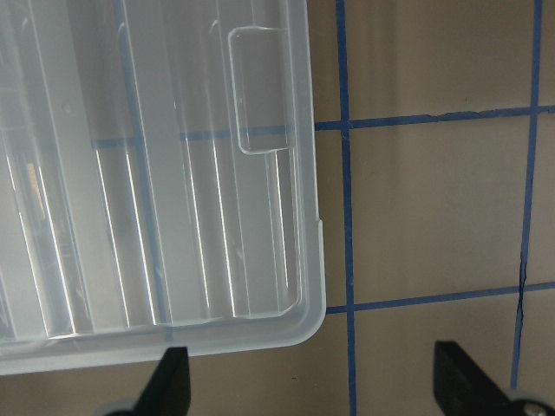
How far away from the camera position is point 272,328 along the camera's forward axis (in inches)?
13.31

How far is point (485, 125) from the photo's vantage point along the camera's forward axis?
494mm

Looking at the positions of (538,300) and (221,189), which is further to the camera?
(538,300)

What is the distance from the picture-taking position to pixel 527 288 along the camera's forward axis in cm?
55.3

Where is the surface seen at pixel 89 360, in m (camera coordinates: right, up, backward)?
(-0.157, -0.127, -0.326)

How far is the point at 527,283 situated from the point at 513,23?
1.114 ft

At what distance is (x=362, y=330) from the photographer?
0.54m

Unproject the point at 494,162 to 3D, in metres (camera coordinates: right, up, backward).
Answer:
(0.268, 0.054, -0.507)

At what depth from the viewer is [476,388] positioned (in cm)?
11.6

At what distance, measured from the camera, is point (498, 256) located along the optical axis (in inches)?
21.15

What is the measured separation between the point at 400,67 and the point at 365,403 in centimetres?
45.7

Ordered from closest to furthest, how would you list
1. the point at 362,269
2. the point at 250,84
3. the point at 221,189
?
the point at 250,84, the point at 221,189, the point at 362,269

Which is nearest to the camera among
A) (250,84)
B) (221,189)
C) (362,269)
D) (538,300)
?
(250,84)

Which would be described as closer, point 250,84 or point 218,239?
point 250,84

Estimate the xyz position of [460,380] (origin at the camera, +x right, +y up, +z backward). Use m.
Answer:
(0.055, -0.055, -0.125)

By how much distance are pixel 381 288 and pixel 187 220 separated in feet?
0.88

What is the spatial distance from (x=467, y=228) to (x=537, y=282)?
5.40 inches

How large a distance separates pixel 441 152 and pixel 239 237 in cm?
27.0

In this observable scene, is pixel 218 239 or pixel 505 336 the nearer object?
pixel 218 239

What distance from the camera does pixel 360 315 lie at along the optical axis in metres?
0.54

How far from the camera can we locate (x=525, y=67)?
1.583ft

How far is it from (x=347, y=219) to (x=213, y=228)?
0.17 m

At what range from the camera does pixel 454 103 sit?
48.5 centimetres
